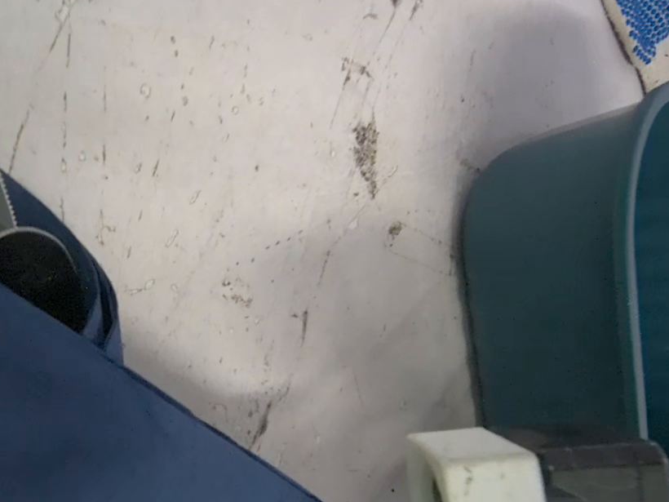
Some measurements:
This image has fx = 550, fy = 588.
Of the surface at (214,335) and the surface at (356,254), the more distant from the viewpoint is the surface at (356,254).
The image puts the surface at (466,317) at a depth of 294 millimeters.
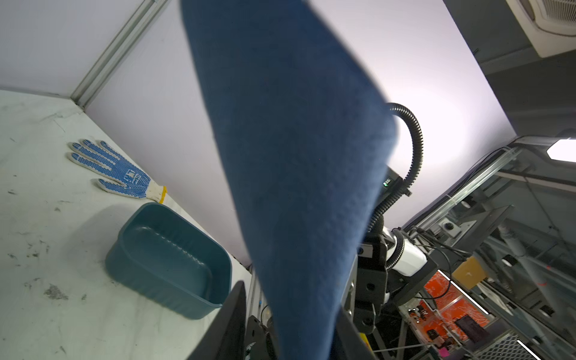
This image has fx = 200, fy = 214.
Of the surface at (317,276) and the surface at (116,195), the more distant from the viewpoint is the surface at (116,195).
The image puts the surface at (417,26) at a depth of 595 millimeters.
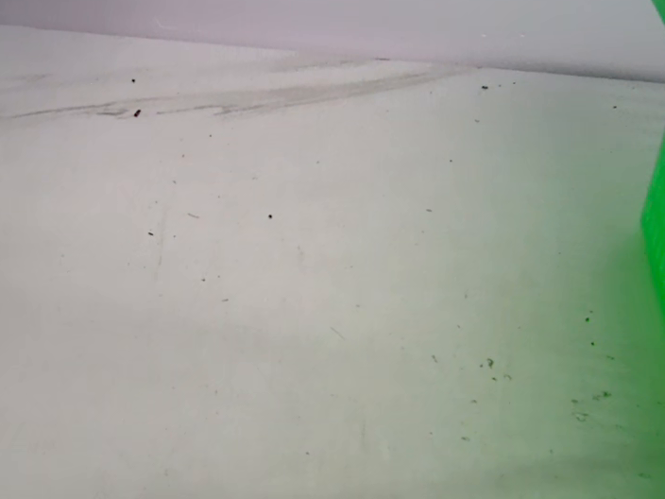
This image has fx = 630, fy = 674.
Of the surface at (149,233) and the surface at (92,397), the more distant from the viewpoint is the surface at (149,233).
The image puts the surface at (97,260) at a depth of 257 millimeters.
